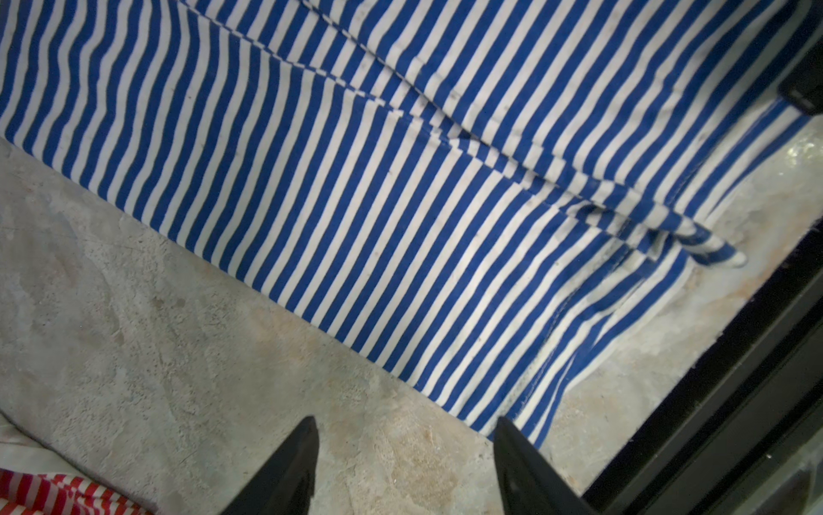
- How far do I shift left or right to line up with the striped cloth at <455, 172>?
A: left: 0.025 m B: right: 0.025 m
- B
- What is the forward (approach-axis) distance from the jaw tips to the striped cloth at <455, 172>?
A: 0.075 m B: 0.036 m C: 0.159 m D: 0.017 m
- A
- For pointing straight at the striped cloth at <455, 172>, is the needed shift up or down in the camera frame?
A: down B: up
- B
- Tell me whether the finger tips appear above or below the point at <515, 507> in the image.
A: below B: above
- B
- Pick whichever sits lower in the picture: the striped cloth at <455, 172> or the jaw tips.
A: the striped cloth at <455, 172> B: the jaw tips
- B
